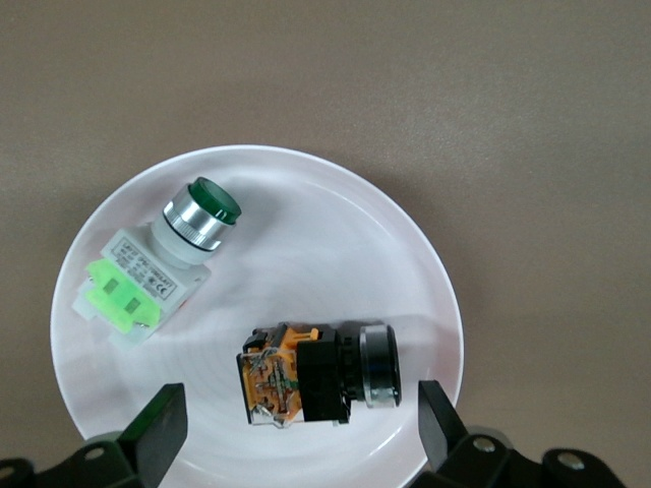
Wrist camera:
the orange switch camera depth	163 millimeters
